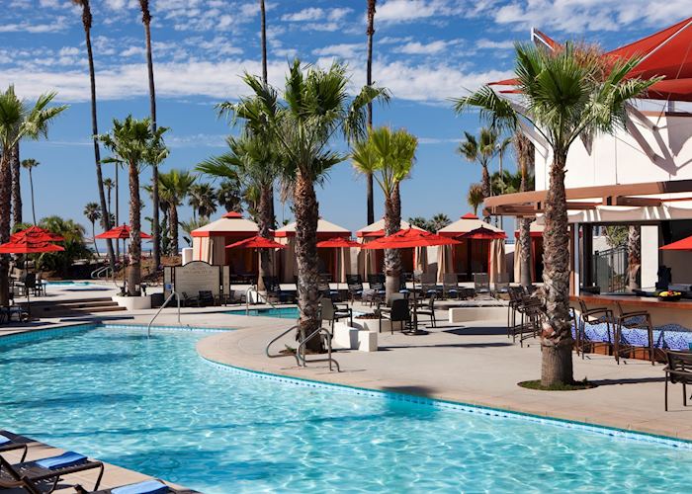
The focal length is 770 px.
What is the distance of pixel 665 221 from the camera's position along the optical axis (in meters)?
23.2

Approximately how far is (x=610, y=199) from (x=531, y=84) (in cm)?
537

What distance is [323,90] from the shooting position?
13734 mm

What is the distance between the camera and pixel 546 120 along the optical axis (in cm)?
1055

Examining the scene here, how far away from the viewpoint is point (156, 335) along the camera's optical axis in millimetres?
20188

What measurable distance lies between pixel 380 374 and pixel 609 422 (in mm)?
4297

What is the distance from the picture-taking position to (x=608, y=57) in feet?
43.8

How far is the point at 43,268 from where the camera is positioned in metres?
41.5

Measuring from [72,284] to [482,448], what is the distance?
34.6 m

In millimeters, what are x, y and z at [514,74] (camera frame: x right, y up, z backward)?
(2335, 2389, -10656)

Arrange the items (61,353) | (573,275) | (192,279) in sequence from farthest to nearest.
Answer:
(192,279) → (573,275) → (61,353)

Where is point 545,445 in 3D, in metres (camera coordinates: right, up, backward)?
(2.32, -2.31, -8.97)

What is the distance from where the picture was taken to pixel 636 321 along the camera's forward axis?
562 inches

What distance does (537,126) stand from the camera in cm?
1118

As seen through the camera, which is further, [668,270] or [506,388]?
[668,270]

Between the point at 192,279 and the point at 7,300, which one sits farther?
the point at 192,279

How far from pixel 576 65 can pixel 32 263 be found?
117ft

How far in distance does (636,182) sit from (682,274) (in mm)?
6253

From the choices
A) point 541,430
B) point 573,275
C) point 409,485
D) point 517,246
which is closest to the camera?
point 409,485

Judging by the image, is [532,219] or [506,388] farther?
[532,219]

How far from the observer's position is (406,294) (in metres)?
21.7

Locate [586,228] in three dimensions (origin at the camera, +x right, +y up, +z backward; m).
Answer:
(6.73, 0.51, -21.52)

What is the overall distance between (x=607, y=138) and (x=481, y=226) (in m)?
12.6
